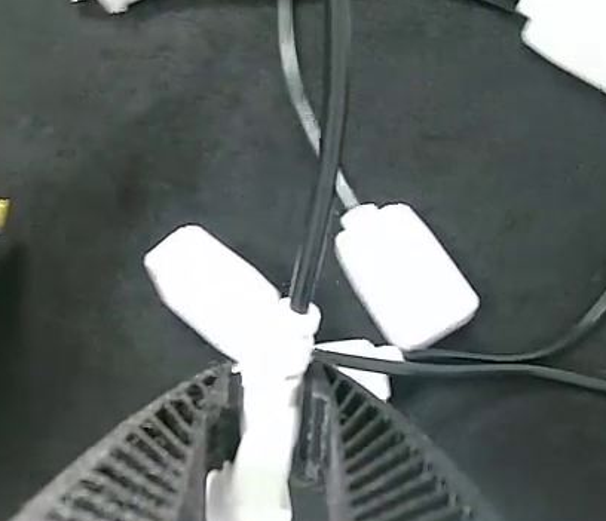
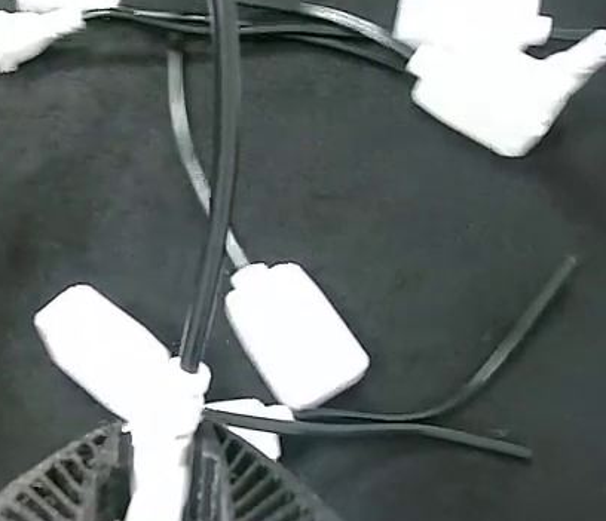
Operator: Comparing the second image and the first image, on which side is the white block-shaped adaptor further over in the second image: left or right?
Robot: left
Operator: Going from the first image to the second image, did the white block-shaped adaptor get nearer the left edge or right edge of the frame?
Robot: left edge
